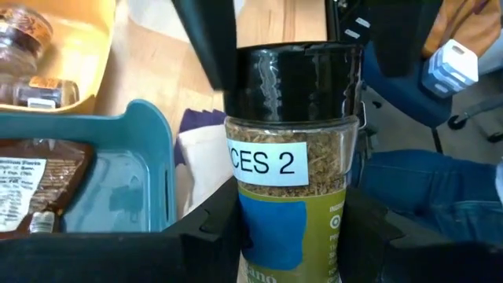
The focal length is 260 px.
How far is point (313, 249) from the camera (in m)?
0.078
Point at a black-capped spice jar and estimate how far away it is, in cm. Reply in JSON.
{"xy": [289, 157], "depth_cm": 7.0}
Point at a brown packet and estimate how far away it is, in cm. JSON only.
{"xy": [31, 189], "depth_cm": 20.5}
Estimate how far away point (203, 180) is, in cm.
25.7
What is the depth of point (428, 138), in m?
1.870
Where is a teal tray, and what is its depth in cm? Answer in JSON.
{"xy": [149, 157], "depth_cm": 24.3}
